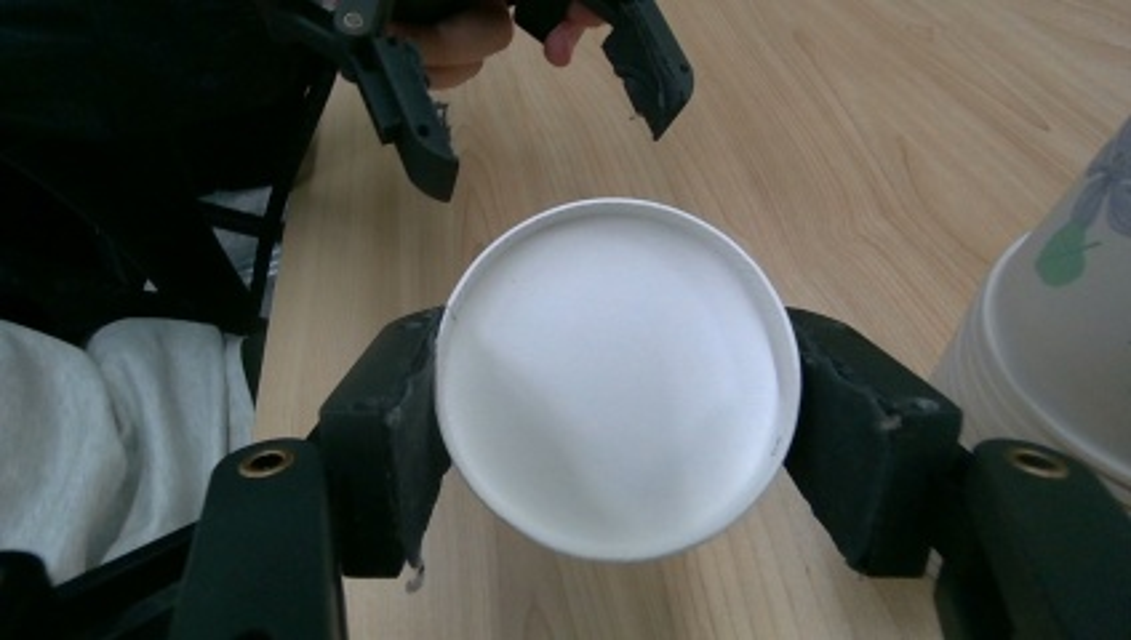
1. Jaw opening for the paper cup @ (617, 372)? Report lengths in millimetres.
My estimate is 52mm.
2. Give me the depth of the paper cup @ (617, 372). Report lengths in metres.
It's roughly 0.087m from the lens.
